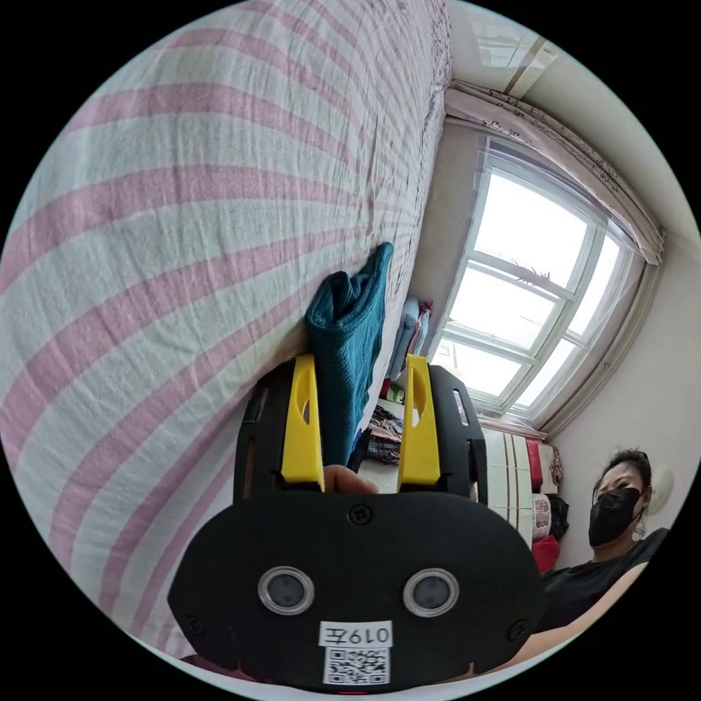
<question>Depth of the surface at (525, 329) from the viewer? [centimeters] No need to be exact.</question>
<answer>208 centimeters</answer>
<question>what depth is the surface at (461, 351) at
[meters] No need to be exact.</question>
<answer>2.57 meters</answer>
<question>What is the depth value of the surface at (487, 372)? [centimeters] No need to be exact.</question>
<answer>266 centimeters</answer>
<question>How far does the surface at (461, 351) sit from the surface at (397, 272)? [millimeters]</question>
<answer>2295 millimeters</answer>
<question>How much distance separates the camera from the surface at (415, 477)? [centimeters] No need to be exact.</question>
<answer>6 centimeters</answer>
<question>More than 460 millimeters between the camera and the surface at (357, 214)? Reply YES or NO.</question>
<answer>NO</answer>
